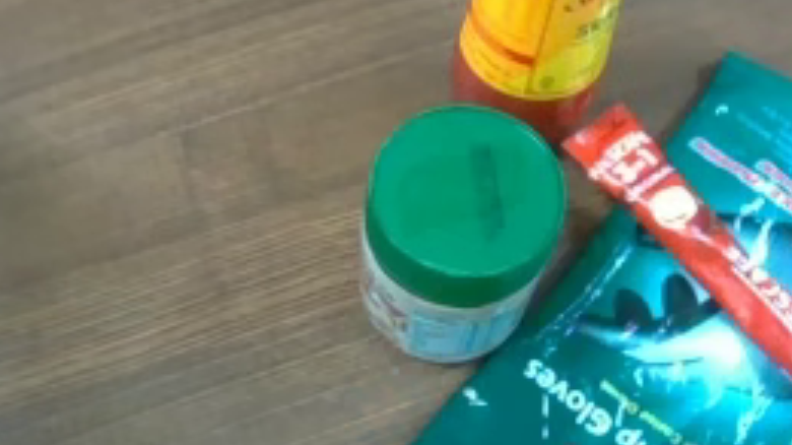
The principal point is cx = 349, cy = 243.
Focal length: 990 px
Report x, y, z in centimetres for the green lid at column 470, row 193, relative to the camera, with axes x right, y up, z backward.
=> 4.1, 1.6, -32.7
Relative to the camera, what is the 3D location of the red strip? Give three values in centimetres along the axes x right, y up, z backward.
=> 10.8, 3.9, -40.4
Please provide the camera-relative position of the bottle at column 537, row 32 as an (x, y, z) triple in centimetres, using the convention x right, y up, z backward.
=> 6.9, 7.6, -35.7
